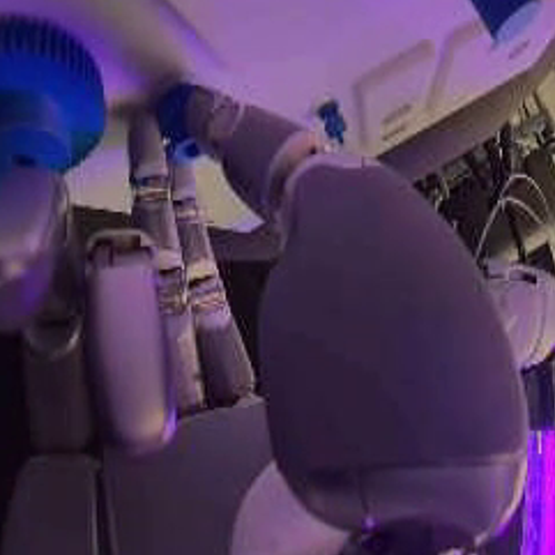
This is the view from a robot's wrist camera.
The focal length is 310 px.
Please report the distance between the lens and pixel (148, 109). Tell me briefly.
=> The range from the camera to pixel (148, 109) is 11.3 centimeters.
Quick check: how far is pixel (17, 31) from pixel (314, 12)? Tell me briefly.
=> The Euclidean distance from pixel (17, 31) to pixel (314, 12) measures 9.3 centimeters.
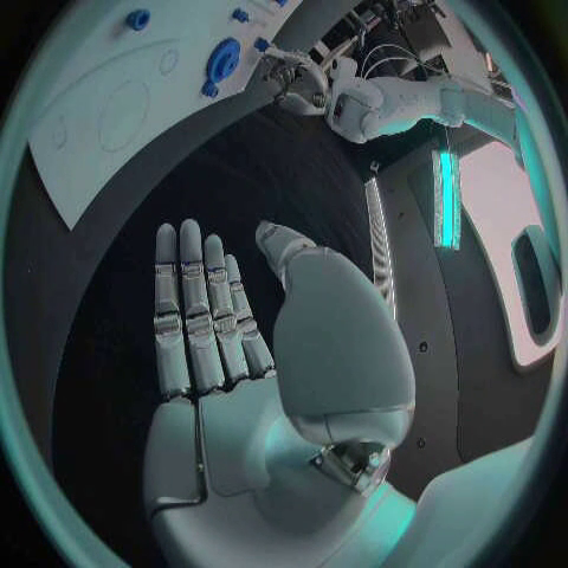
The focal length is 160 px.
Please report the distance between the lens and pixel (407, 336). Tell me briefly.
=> The range from the camera to pixel (407, 336) is 115.6 centimeters.
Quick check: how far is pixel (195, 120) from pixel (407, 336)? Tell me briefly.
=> The Euclidean distance from pixel (195, 120) to pixel (407, 336) measures 174.1 centimeters.
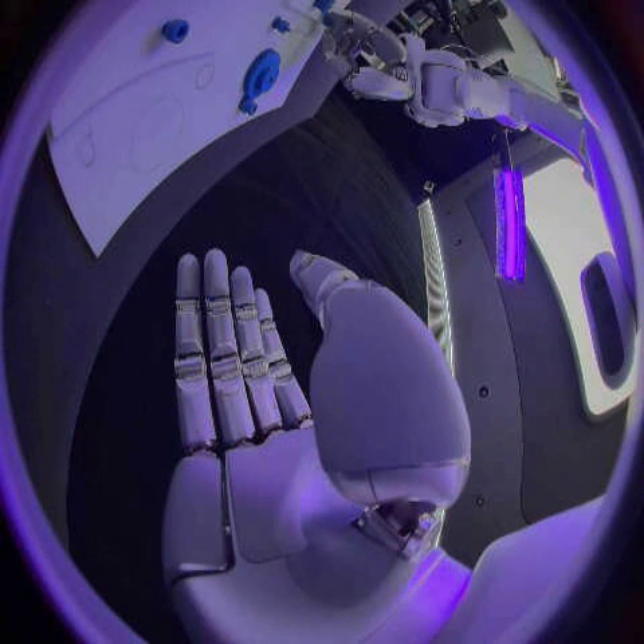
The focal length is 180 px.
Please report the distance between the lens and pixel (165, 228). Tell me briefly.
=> The range from the camera to pixel (165, 228) is 19.8 centimeters.
